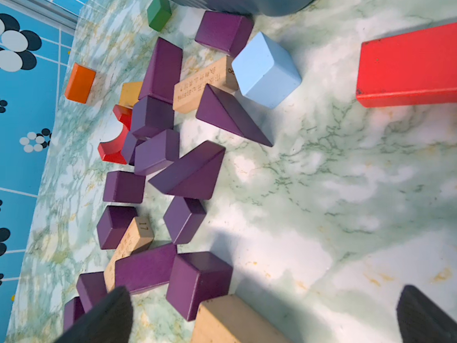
Input: Could you tell me the width of the light-blue cube? Roughly is fine.
Output: That'd be about 0.04 m.
Input: will need to grip the purple brick at (202,274), how wide is it
Roughly is fine.
Output: Maybe 0.04 m.
Input: Measure how far the light-blue cube at (267,75) and the purple brick at (202,274) are from each other. Roughly is fine.
Output: My estimate is 0.12 m.
Input: Order the purple brick at (202,274) and the red block at (439,65) by distance to the camera: which is closest?
Output: I'd say the red block.
